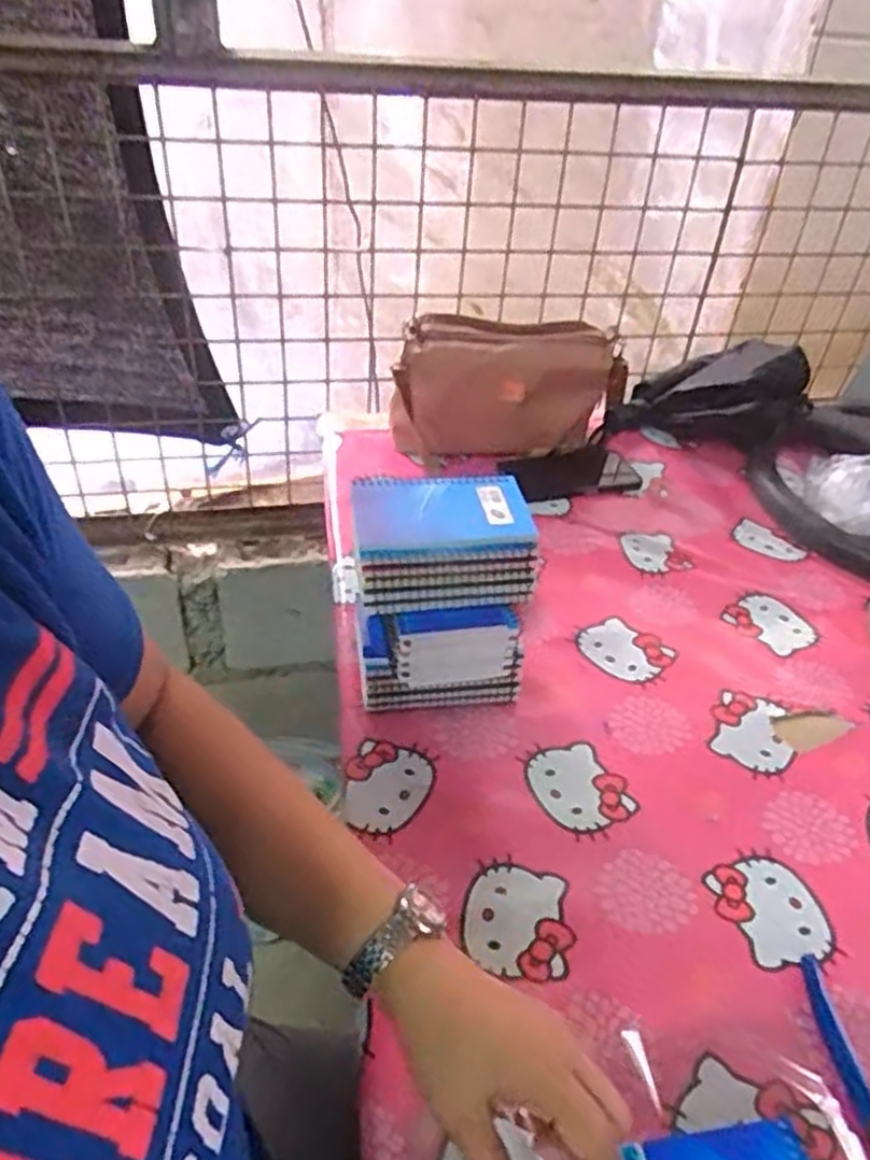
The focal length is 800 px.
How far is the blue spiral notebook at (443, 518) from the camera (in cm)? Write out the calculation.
Opposite edges: (351, 520), (530, 511)
True span ≈ 13.5 cm
Span in pixels = √((530 − 351)² + (520 − 511)²) = 179 px
Distance from the camera = focal length × true span ÷ span in pixels = 800 × 13.5 ÷ 179 = 60.3 cm
